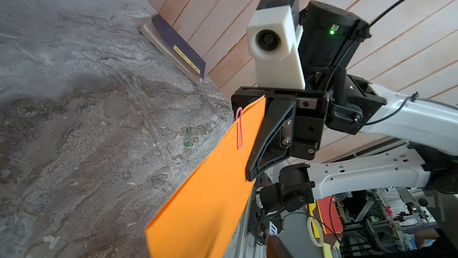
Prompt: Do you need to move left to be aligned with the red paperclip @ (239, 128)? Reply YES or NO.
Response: NO

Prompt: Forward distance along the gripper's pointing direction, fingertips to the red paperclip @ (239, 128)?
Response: About 5.4 cm.

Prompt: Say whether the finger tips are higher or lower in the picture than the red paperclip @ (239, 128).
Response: Lower.

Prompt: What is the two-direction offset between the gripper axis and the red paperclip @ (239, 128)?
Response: 1.1 cm to the right, 3.7 cm up.

